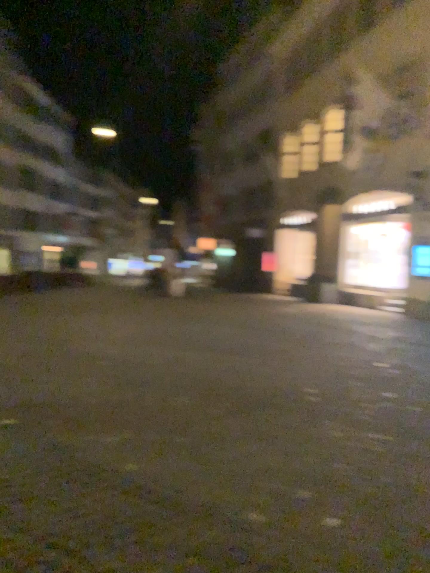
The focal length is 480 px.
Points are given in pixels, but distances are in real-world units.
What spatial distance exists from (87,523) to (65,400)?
2.23 m

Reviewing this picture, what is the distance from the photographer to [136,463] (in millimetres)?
3490

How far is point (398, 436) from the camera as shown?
13.3 feet

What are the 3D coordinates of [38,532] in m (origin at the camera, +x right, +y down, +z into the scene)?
(-0.96, 1.38, 2.64)

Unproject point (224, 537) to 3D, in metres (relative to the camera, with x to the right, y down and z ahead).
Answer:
(0.05, 1.39, 2.62)

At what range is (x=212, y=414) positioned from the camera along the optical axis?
454 centimetres

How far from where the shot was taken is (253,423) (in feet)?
14.2

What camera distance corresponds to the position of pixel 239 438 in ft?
13.0

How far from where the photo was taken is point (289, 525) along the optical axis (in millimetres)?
2736

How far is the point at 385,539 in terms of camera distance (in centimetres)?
264

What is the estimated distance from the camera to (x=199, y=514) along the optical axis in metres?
2.83

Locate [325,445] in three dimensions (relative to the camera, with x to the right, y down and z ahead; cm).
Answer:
(88, 132, 387)

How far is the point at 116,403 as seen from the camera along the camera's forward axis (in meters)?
4.77

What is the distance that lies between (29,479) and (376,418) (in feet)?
9.87
